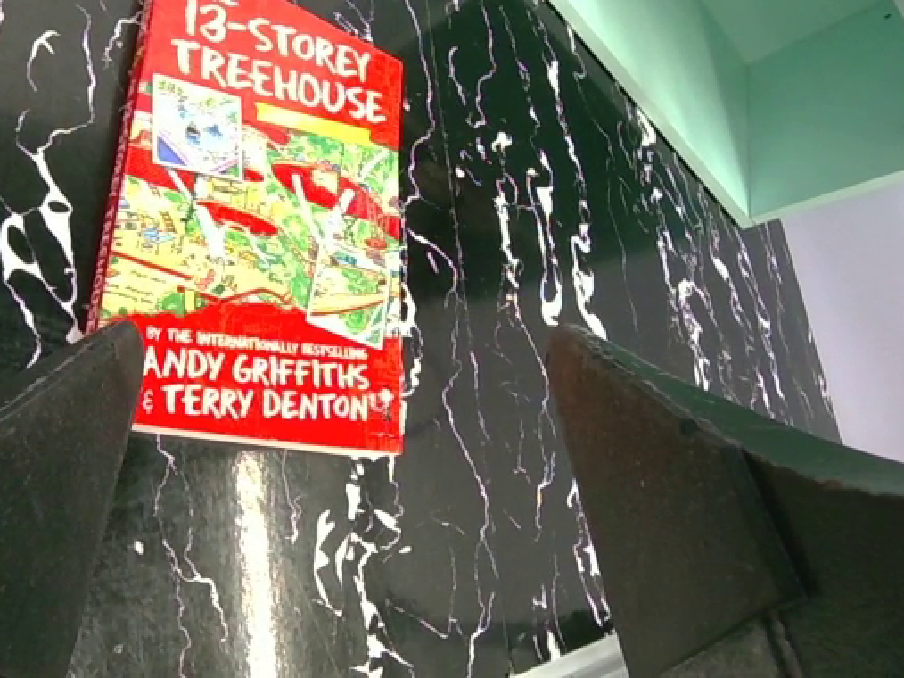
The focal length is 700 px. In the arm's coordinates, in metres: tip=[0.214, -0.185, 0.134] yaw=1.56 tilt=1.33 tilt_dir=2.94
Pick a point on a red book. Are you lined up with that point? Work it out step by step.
Red book: at (252, 250)
Spot straight below the gripper: (124, 420)
Error right in the picture ≈ 0.034 m
Error up in the picture ≈ 0.067 m
Picture right, in the arm's axes = (cos(yaw), sin(yaw)) = (cos(1.56), sin(1.56)) = (0.011, 1.000)
Picture up, in the arm's axes = (-sin(yaw), cos(yaw)) = (-1.000, 0.011)
Move = error right · picture right + error up · picture up = 0.034 · (0.011, 1.000) + 0.067 · (-1.000, 0.011) = (-0.067, 0.035) m
New position = tip + move = (0.214, -0.185) + (-0.067, 0.035) = (0.147, -0.150) m
Distance to move = √((-0.067)² + 0.035²) = 0.076 m
Lined up (within 0.02 m)? 0.076 ≥ 0.02, so no
